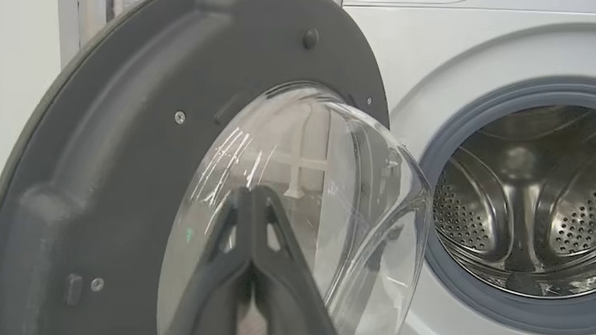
[request] How big is the depth gap between the spot at pixel (477, 178) and the spot at pixel (409, 40), in cm?
[reply] Roughly 37.5 cm.
[request] How big is the depth gap between the spot at pixel (326, 47) and the spot at pixel (25, 186), in cm?
[reply] Roughly 17.1 cm.
[request] How big is the depth gap between the spot at pixel (429, 70) and the spot at pixel (51, 328), in cm?
[reply] Roughly 35.3 cm.
[request] Is the spot at pixel (393, 1) in excess of 80 cm from the lens? True or false?
[reply] False.
